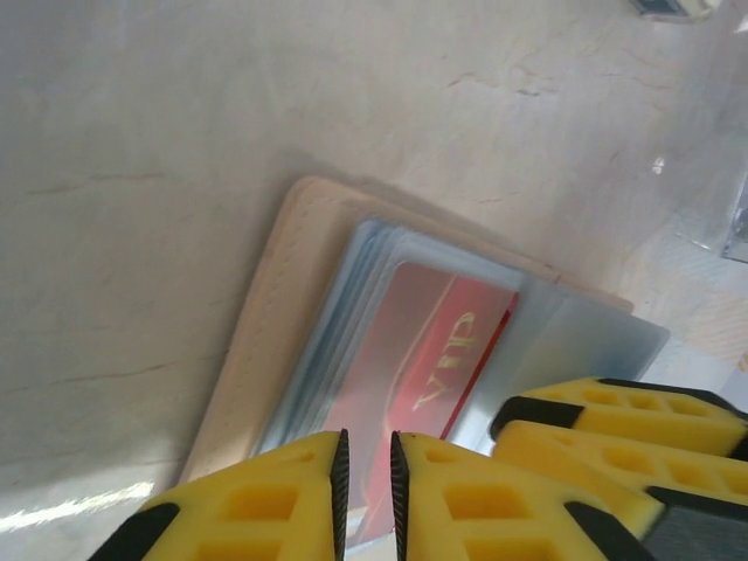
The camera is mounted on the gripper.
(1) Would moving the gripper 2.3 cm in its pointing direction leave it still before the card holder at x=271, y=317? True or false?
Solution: False
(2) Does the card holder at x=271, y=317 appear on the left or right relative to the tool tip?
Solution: Left
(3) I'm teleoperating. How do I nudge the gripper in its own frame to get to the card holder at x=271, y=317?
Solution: 2.0 cm to the left; 2.6 cm up; 1.1 cm forward
